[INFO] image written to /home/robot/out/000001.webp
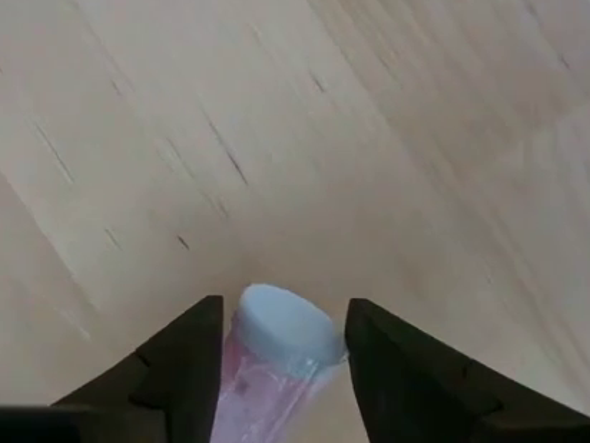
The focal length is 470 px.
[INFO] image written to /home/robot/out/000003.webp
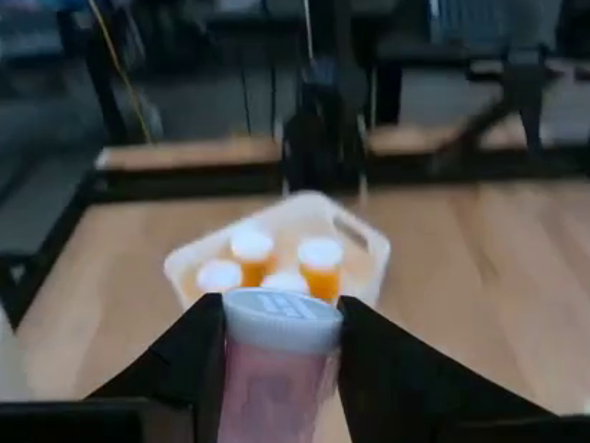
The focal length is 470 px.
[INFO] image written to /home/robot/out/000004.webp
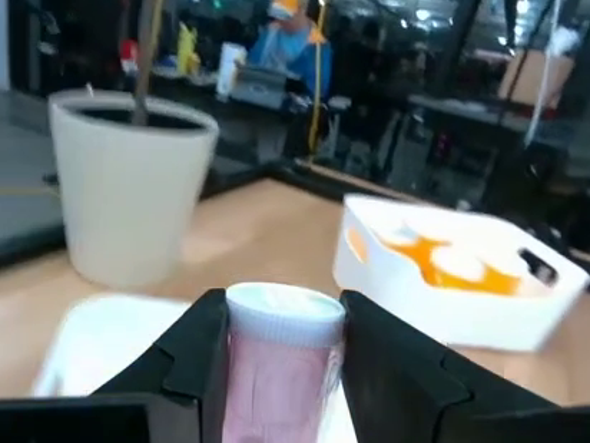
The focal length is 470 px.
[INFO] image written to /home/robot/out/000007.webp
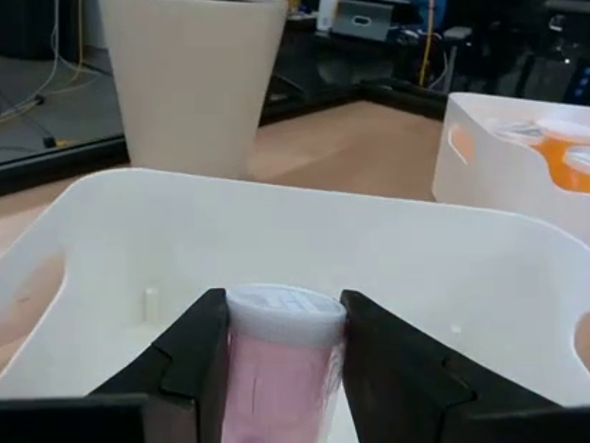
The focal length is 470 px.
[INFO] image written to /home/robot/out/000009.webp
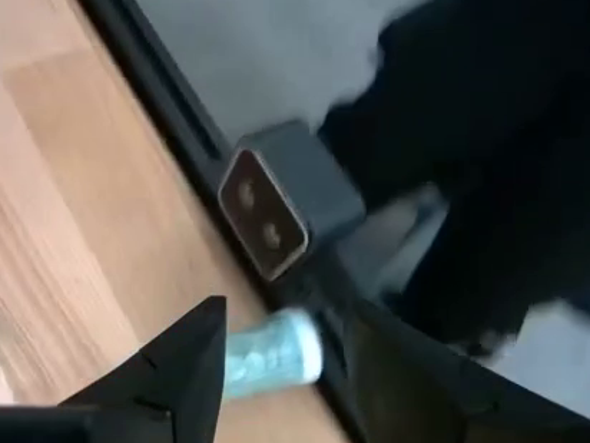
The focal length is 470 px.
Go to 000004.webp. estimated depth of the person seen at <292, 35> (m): 2.515
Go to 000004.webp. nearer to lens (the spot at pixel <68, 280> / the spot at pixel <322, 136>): spot at pixel <68, 280>
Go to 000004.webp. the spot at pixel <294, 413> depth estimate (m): 0.097
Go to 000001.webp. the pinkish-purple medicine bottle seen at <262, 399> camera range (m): 0.118
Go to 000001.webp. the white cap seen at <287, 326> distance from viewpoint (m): 0.116
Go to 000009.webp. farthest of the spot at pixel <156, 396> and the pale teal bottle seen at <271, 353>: pale teal bottle seen at <271, 353>
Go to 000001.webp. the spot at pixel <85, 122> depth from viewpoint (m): 0.119
